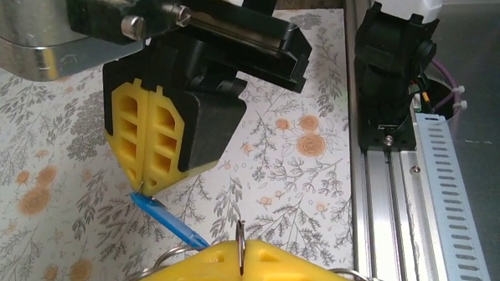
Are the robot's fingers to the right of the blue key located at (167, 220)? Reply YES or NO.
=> YES
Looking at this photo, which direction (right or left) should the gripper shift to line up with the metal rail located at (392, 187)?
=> right
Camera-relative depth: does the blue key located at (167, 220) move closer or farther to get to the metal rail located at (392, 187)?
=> farther
